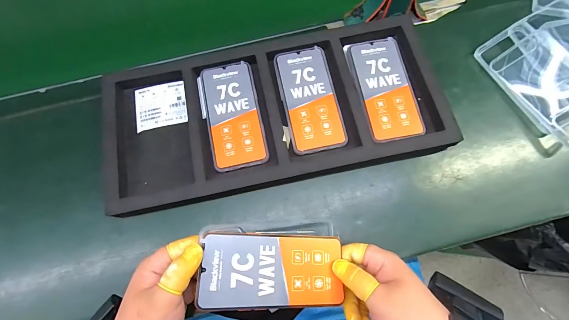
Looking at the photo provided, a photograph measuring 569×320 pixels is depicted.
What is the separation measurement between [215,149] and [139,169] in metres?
0.115

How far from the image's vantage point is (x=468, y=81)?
16.94 inches

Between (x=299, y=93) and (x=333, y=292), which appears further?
(x=299, y=93)

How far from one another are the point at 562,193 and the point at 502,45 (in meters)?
0.245

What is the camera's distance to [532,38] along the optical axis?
1.372 feet

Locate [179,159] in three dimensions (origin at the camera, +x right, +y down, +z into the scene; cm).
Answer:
(-14.9, -0.1, 39.0)

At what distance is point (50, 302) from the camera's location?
13.96 inches

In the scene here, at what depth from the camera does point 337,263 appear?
31.4cm

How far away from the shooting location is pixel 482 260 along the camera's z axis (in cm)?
105.5

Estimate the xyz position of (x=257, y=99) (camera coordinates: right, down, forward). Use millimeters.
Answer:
(-40, -90, 411)

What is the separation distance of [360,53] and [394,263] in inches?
12.02

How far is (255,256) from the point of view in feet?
0.984

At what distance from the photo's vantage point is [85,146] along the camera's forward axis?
0.403m

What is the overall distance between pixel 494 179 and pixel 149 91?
532 mm

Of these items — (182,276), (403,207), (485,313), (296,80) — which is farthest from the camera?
(296,80)

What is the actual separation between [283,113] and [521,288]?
1.227 meters

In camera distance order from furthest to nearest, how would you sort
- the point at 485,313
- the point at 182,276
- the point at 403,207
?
1. the point at 403,207
2. the point at 485,313
3. the point at 182,276

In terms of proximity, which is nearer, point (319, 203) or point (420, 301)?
point (420, 301)

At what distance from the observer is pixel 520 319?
100.0 centimetres

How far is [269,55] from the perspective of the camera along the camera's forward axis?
1.406 feet

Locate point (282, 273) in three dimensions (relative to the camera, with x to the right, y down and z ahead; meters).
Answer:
(-0.002, 0.125, 0.301)

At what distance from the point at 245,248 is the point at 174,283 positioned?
7.7 centimetres

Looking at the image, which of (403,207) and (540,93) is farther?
(540,93)
